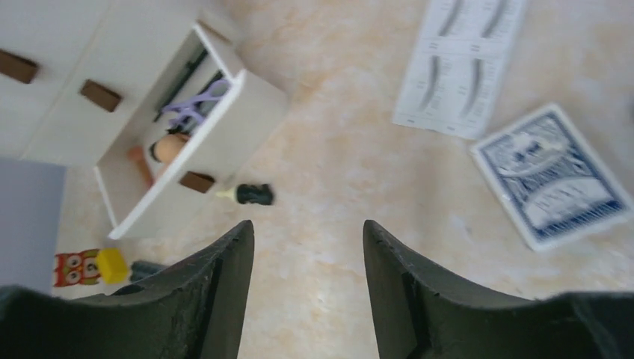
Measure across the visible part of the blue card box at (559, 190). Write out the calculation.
Physical size ≈ 8.9 cm
Edge pixels: (516, 121), (587, 234)
Size in the image = √((587 − 516)² + (234 − 121)²) = 133 px
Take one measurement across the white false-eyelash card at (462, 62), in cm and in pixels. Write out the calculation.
Physical size ≈ 8.1 cm
Edge pixels: (415, 47), (502, 75)
Size in the image = √((502 − 415)² + (75 − 47)²) = 91 px
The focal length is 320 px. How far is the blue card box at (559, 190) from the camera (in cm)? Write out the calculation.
Depth = focal length × physical size ÷ size in the image = 320 × 8.9 ÷ 133 = 21.4 cm
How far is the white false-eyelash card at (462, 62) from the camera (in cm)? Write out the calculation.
Depth = focal length × physical size ÷ size in the image = 320 × 8.1 ÷ 91 = 28.5 cm
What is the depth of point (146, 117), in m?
0.480
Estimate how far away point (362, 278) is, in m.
0.305
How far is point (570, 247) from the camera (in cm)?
23.0
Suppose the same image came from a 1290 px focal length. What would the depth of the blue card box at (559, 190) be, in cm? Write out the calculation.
Depth = focal length × physical size ÷ size in the image = 1290 × 8.9 ÷ 133 = 86.3 cm
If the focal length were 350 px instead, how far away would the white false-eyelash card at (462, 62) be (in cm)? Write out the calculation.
Depth = focal length × physical size ÷ size in the image = 350 × 8.1 ÷ 91 = 31.2 cm
